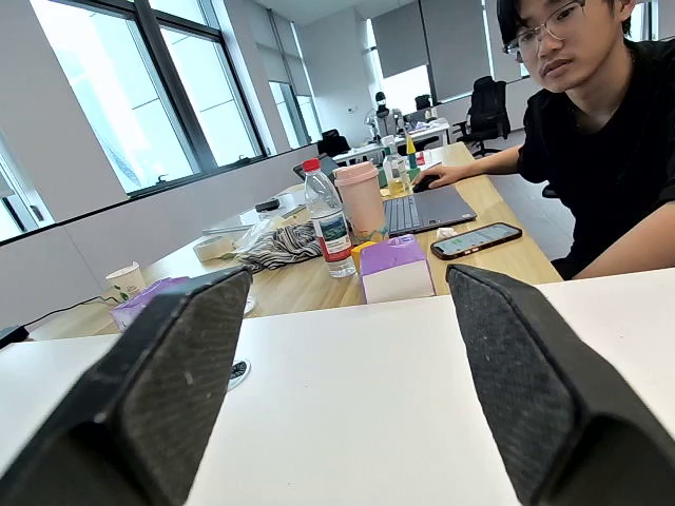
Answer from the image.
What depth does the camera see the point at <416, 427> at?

The depth is 10.8 inches.

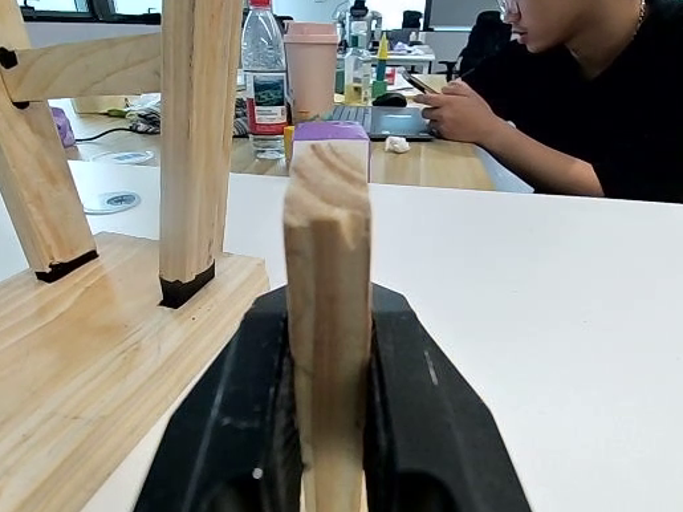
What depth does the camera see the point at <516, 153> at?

The depth is 28.5 inches.

